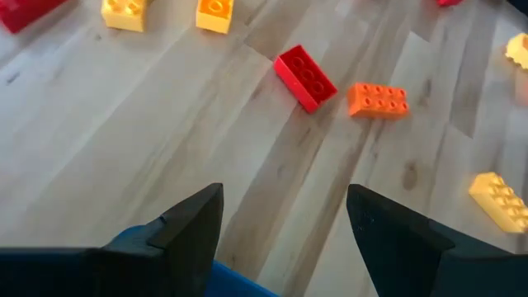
Query: Which is the closer of the orange two-by-four block near column 376, row 101 and the red block near column 299, row 73 to the gripper's fingertips?
Result: The red block.
Query: Seen from the wrist camera, is moving the yellow block near column 121, row 11 toward the red block near column 299, row 73 a move to the right or to the left?
Result: Right.
Query: On screen, is the orange two-by-four block near column 376, row 101 positioned down or up compared with the yellow block near column 121, row 11?
Result: Down.
